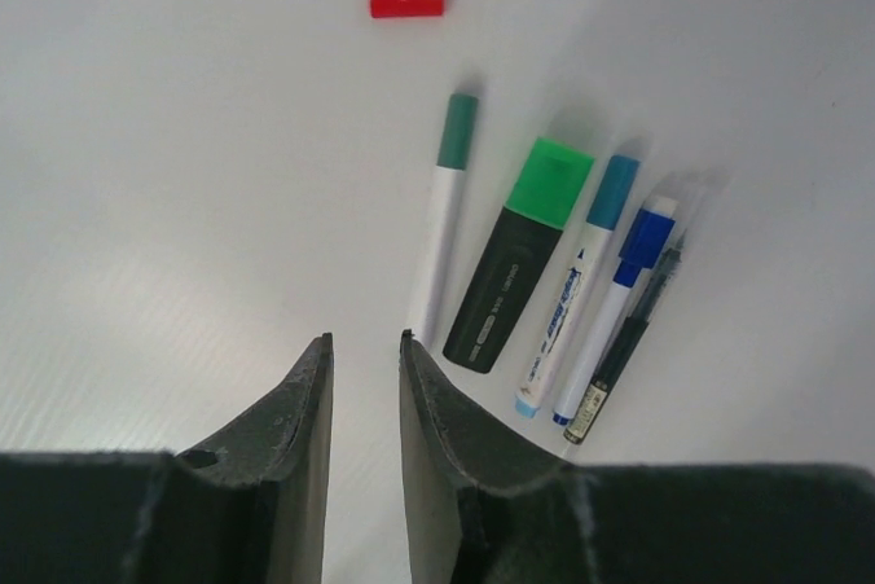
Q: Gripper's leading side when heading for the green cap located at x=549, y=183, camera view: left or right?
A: right
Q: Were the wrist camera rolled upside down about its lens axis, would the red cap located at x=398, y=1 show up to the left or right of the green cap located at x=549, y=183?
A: right
